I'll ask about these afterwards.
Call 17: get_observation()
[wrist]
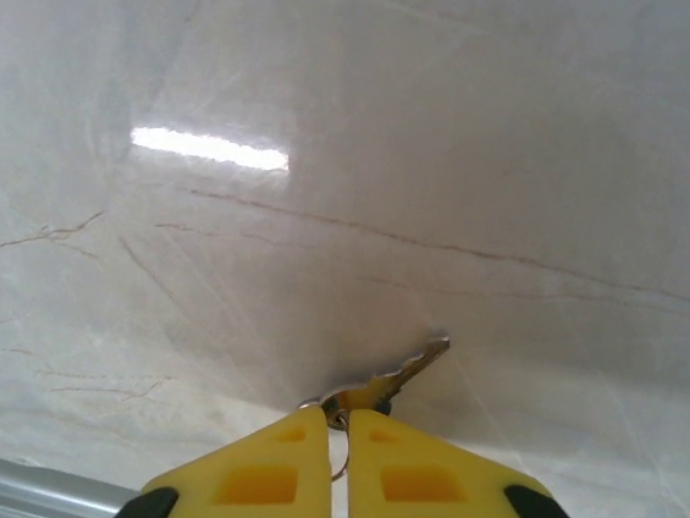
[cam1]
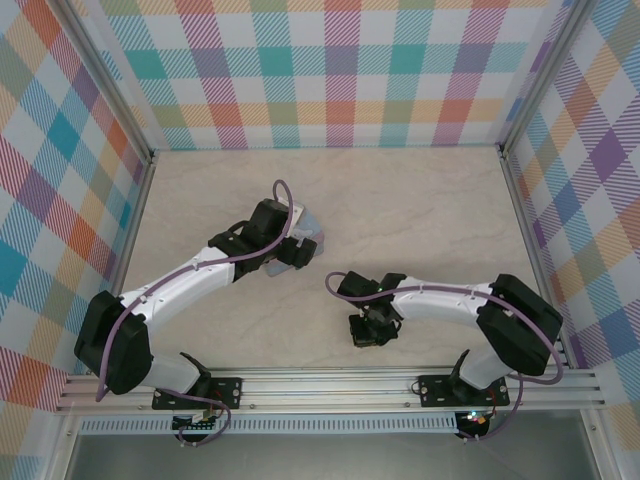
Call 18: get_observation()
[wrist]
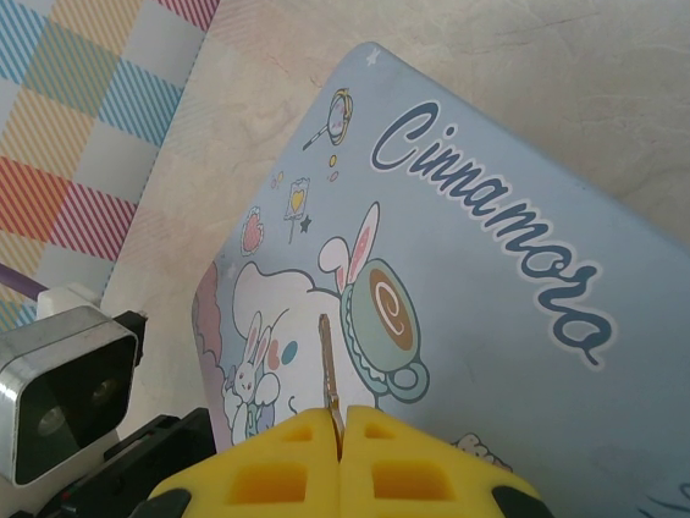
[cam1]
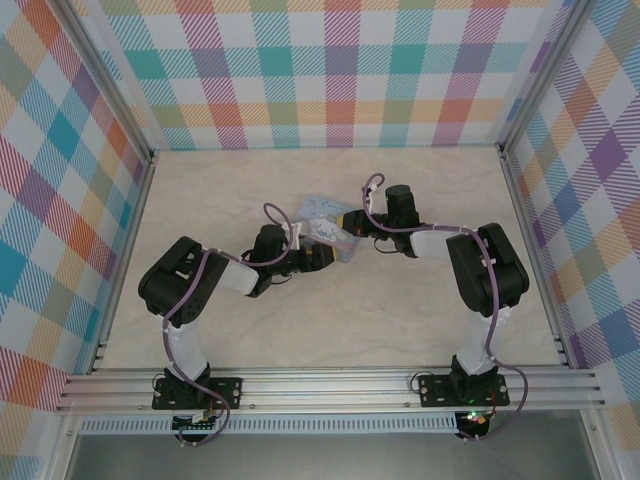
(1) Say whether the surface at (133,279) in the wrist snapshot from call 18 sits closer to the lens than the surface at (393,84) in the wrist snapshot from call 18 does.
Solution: no
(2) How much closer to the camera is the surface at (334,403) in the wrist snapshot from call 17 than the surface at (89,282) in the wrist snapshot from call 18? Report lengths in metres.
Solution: 0.564 metres
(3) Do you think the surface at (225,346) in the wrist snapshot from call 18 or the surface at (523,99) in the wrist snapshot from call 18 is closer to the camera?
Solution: the surface at (225,346) in the wrist snapshot from call 18
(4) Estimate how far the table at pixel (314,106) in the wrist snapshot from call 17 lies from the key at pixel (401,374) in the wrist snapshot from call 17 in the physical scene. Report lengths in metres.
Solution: 0.050 metres
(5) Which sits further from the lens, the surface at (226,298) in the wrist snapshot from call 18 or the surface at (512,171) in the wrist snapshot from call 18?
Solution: the surface at (226,298) in the wrist snapshot from call 18
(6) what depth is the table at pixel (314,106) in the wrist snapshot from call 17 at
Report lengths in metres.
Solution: 0.066 metres
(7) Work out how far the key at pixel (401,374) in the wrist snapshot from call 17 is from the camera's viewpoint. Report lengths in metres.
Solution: 0.089 metres
